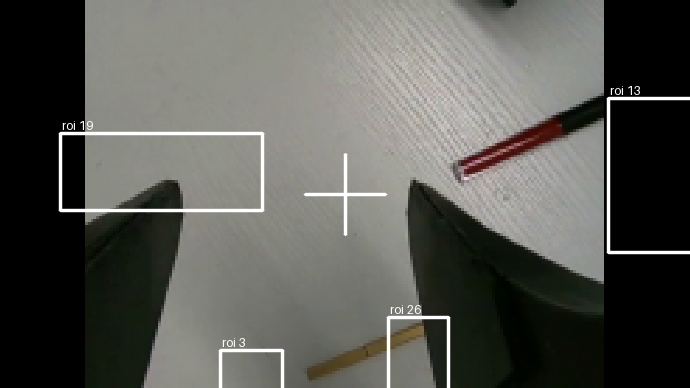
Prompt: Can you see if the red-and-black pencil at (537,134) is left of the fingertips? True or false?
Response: false

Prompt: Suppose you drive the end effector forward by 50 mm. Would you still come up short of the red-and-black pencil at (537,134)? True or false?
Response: true

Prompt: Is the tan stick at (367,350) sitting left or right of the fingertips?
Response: right

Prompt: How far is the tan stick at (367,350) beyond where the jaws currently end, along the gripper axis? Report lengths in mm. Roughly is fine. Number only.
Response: 18

